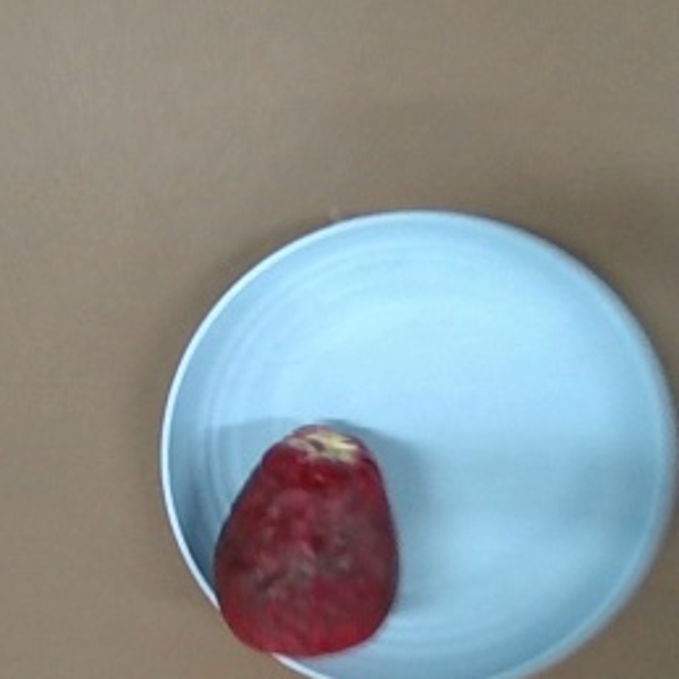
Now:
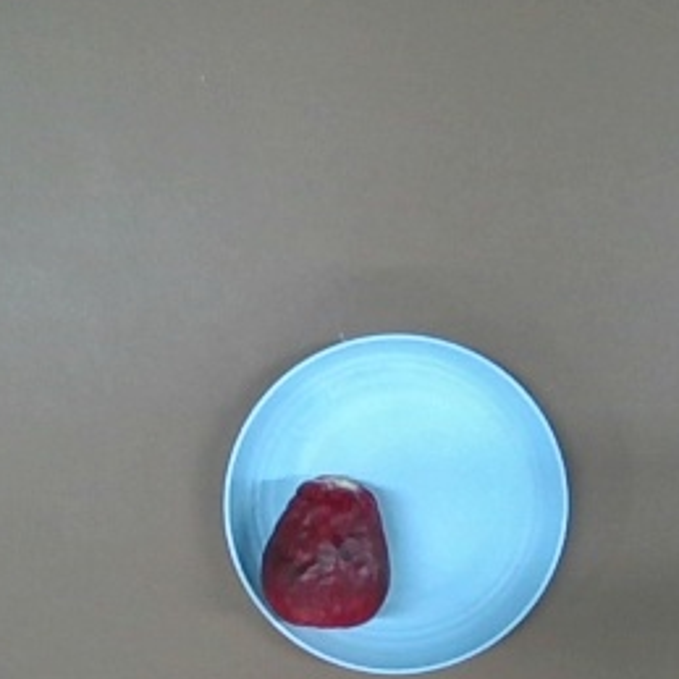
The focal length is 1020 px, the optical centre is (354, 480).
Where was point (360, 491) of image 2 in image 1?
[357, 460]
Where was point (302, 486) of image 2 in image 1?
[272, 451]
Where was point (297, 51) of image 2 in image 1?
out of view
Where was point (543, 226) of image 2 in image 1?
[662, 31]
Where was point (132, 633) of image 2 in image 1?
[49, 621]
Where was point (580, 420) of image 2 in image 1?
out of view
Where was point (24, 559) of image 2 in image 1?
out of view
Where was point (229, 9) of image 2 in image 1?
out of view
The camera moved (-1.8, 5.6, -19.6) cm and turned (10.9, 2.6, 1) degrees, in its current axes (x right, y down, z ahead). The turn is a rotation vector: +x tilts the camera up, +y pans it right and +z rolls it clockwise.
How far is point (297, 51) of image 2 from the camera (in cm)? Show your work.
Same point in image 1: out of view, so can't triangulate
Estimated depth: about 57.9 cm
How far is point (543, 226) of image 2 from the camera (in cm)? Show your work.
Same point in image 1: (662, 31)
Lens distortion: small
With the camera's turn undone = (662, 31) rotated by (-10.9, -2.6, -1) degrees = (589, 247)
Disparity in x = 589 - 543 = 46 px
Pixels from centre = 589 - 354 = 235 px
Depth = (focal length * move right - pixels from centre * move ahead) / disparity = (1020 * (-1.8) - 235 * (-19.6)) / 46 = (-1836 - (-4606)) / 46 = 2770 / 46 = 60.2 cm
